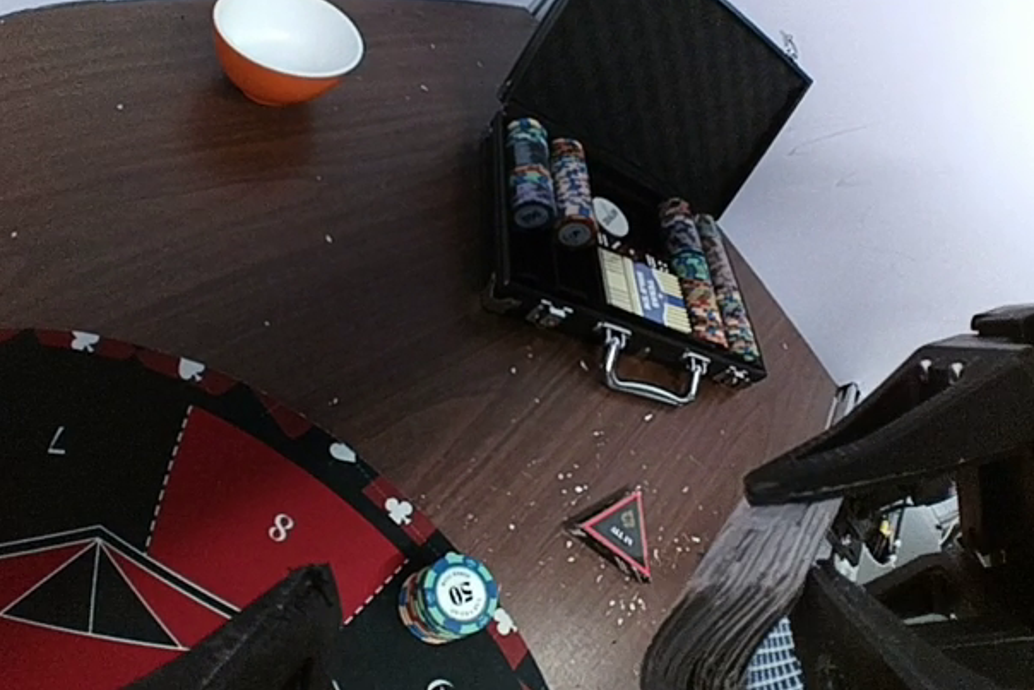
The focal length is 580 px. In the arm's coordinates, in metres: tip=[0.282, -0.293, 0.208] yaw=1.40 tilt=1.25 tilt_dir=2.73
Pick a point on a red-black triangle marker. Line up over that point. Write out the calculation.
Red-black triangle marker: pixel (610, 528)
Going straight down, the gripper lands at: (319, 662)
Error right in the picture ≈ 0.166 m
Error up in the picture ≈ 0.110 m
Picture right, in the arm's axes = (cos(yaw), sin(yaw)) = (cos(1.40), sin(1.40)) = (0.170, 0.985)
Picture up, in the arm's axes = (-sin(yaw), cos(yaw)) = (-0.985, 0.170)
Move = error right * picture right + error up * picture up = 0.166 * (0.170, 0.985) + 0.110 * (-0.985, 0.170) = (-0.080, 0.182) m
Target = tip + move = (0.282, -0.293) + (-0.080, 0.182) = (0.202, -0.111) m
Length of the move = sqrt((-0.080)^2 + 0.182^2) = 0.199 m
Already lined up (within 0.02 m)? 0.199 >= 0.02, so no
